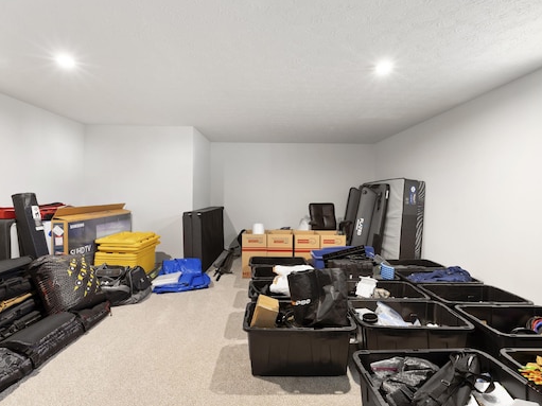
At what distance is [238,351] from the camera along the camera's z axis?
7.46ft

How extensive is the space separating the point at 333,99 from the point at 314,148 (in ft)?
9.82

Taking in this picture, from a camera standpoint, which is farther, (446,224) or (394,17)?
(446,224)

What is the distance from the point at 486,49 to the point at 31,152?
5.23 m

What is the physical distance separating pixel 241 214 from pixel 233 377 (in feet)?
14.8

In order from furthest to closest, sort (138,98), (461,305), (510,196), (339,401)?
(138,98)
(510,196)
(461,305)
(339,401)

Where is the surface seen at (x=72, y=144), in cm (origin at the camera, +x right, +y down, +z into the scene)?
(-328, -97, 450)

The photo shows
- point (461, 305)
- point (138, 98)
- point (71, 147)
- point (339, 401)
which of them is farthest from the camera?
point (71, 147)

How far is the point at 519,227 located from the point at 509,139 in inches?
35.7

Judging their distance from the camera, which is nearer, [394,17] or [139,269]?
[394,17]

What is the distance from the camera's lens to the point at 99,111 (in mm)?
3995

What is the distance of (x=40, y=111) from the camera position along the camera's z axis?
3841 mm

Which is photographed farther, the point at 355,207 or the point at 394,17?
the point at 355,207

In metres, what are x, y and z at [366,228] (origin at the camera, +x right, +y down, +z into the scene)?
(1.83, 0.49, 5.22)

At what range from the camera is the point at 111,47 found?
7.08 feet

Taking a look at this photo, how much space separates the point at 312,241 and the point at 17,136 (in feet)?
14.0

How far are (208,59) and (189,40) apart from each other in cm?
31

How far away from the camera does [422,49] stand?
2160 millimetres

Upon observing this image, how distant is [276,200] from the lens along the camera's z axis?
6344 mm

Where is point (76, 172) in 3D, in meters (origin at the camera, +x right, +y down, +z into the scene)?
(-3.30, -0.52, 4.63)

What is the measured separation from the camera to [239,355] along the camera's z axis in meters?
2.22

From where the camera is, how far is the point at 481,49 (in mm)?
2144

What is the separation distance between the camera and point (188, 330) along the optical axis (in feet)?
8.61
